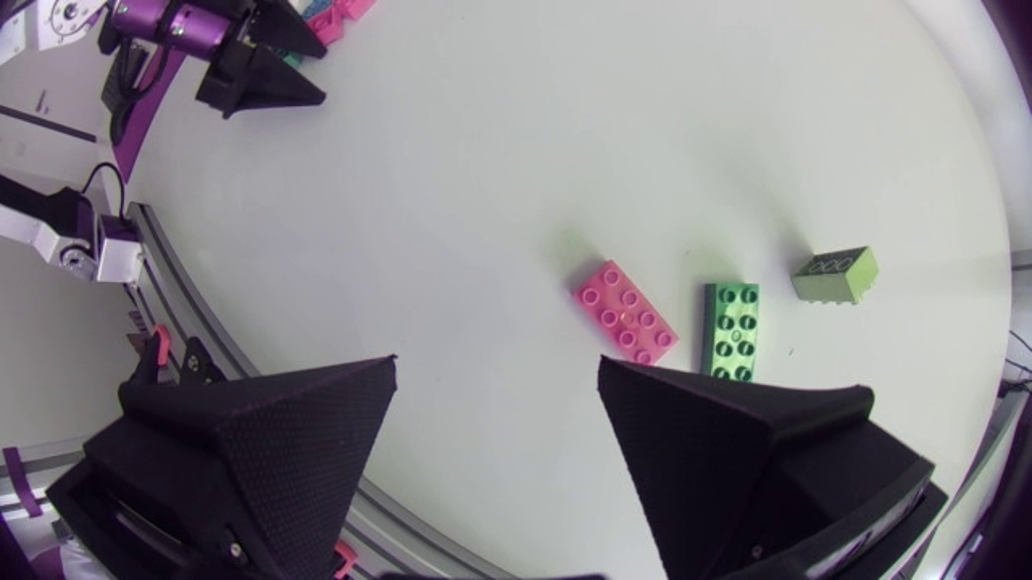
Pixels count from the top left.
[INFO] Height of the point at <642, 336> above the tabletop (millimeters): 21
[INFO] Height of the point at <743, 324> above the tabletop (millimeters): 22
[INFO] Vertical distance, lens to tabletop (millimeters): 228
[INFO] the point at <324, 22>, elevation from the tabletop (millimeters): 17
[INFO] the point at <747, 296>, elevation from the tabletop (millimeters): 22
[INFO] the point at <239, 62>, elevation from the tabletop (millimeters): 109
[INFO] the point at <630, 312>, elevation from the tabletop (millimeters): 21
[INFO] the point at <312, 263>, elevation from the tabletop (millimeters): 0
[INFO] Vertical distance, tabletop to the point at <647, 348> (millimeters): 21
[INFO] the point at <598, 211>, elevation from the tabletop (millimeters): 0
